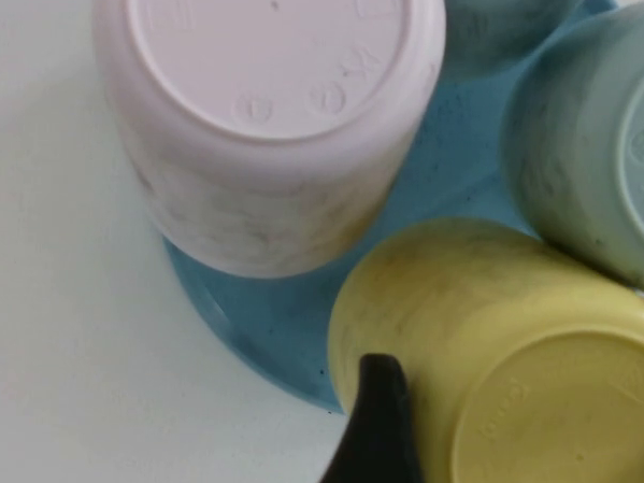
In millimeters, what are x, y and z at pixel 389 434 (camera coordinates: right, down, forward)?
(9, 25, 85)

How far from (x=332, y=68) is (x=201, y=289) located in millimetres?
170

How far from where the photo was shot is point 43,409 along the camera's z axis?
26.9cm

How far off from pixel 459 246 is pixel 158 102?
71mm

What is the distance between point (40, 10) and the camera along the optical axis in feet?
0.86

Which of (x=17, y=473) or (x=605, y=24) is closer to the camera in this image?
(x=605, y=24)

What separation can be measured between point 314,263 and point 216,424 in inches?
5.24

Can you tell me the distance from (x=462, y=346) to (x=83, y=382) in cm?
20.3

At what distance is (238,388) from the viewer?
0.889ft

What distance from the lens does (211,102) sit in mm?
109

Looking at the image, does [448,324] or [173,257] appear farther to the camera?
[173,257]

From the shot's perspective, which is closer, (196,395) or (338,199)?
(338,199)

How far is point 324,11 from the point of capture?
112 millimetres

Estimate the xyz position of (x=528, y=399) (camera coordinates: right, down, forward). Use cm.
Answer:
(3.5, 2.7, 11.0)

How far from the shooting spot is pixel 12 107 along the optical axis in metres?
0.26

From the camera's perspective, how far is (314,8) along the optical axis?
11.2cm

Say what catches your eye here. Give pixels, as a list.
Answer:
- pink cup [269,118]

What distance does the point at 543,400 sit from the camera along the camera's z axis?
0.365 feet
